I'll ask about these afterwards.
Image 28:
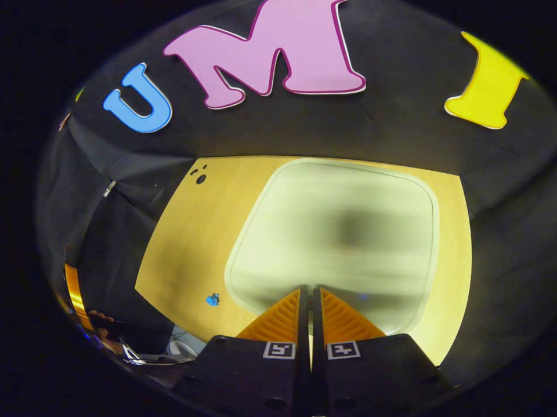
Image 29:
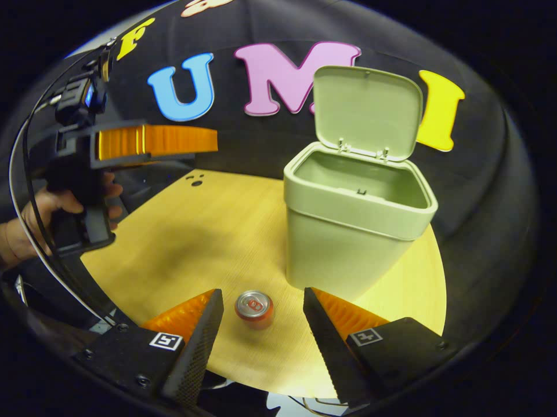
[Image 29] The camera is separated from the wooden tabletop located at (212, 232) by 500 mm.
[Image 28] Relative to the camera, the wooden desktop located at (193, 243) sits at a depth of 572 mm.
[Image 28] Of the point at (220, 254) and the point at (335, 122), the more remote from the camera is the point at (220, 254).
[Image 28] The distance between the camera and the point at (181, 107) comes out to 389 mm.
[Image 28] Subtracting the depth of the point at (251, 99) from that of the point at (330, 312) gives -248 mm.
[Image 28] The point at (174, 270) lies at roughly 538 mm from the camera.
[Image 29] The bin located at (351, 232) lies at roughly 196 mm from the camera.
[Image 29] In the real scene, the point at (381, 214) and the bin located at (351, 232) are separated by 42 mm, point to point.
